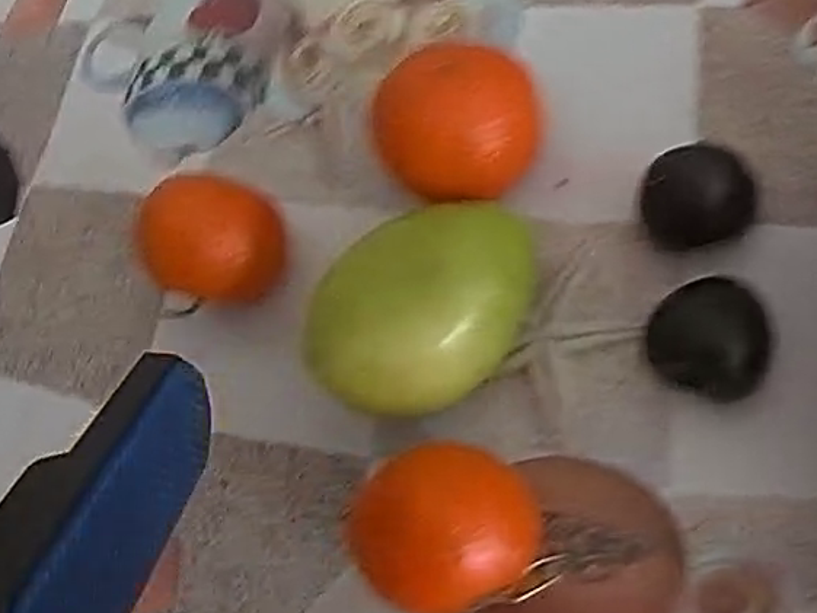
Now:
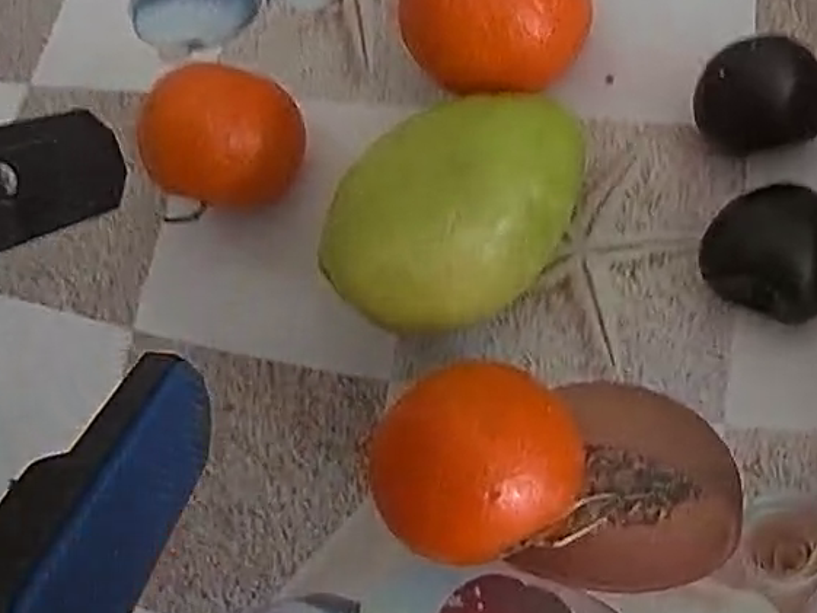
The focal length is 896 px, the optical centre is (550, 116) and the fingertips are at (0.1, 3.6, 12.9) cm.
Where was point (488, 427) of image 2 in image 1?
[454, 495]
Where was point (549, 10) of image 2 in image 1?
[503, 126]
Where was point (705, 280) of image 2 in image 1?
[650, 364]
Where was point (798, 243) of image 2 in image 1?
[731, 331]
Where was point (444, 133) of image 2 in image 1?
[413, 236]
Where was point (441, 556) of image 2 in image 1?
[417, 611]
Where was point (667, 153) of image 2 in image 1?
[614, 250]
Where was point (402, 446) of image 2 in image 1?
[378, 510]
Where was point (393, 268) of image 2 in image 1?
[368, 358]
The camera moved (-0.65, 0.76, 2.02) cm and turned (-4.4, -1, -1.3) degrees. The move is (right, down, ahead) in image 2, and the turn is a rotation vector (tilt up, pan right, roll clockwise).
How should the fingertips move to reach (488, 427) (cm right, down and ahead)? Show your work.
In image 1: (454, 495)
Lens distortion: too large to triangulate
Depth by eye ~ 13.4 cm
Right of the camera ~ -1.0 cm
Down from the camera ~ 4.9 cm
From the fingertips = (right, down, depth) - fingertips = (-1.0, 4.9, 13.4) - (0.1, 3.6, 12.9) = (-1.1, 1.3, 0.5) cm
Between the fingers? maybe
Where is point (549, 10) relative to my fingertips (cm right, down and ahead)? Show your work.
In image 1: (503, 126)
Lens distortion: small
With the camera's turn undone = (503, 126) rotated by (4.4, 1, 1.3) degrees = (519, 56)
Parallax in y = 56 - 10 = 46 px
Pixels from centre = 56 - 116 = -60 px
Depth = (focal length * move down - pixels from centre * move ahead) / parallax = (896 * 0.76 - (-60) * 2.02) / 46 = (680.96 - (-121.2)) / 46 = 802.16 / 46 = 17.4 cm
Right of the camera = (x - centre x) * depth / focal length = (549 - 550) * 17.4 / 896 = 0.0 cm
Down from the camera = (y - centre y) * depth / focal length = (10 - 116) * 17.4 / 896 = -2.1 cm
From the fingertips = (right, down, depth) - fingertips = (0.0, -2.1, 17.4) - (0.1, 3.6, 12.9) = (-0.1, -5.7, 4.5) cm
Between the fingers? no
